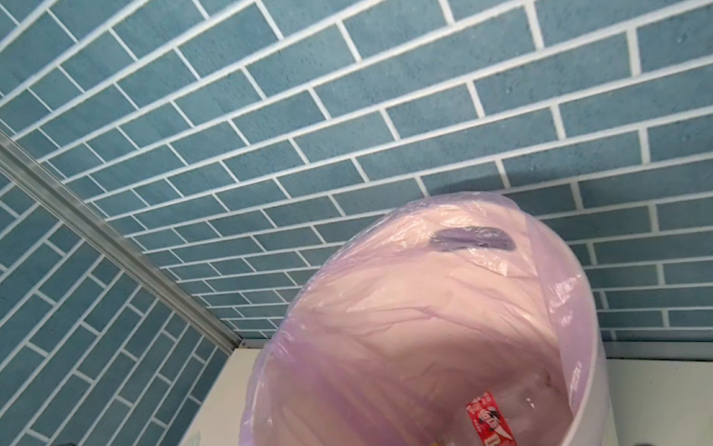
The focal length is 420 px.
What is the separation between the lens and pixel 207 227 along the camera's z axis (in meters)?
0.701

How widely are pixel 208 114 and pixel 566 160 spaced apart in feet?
1.297

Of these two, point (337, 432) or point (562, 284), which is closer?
point (562, 284)

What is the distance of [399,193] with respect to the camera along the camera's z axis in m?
0.487

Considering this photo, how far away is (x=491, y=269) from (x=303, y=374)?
0.197m

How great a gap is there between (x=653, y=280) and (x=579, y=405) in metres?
0.305

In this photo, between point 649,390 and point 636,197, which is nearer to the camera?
point 636,197

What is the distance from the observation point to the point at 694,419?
0.400 m

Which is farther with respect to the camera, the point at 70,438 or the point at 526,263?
the point at 70,438

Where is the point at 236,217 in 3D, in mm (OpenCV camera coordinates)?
(-171, -6, 648)

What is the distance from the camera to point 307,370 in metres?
0.384

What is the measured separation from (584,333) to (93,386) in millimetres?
826

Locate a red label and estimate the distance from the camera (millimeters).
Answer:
(490, 425), 444 millimeters

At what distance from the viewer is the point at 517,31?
1.038 ft

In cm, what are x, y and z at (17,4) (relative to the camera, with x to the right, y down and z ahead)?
(-35.4, -21.7, 50.7)

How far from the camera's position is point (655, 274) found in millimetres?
420

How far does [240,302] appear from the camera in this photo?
859mm

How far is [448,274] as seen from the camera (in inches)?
16.55
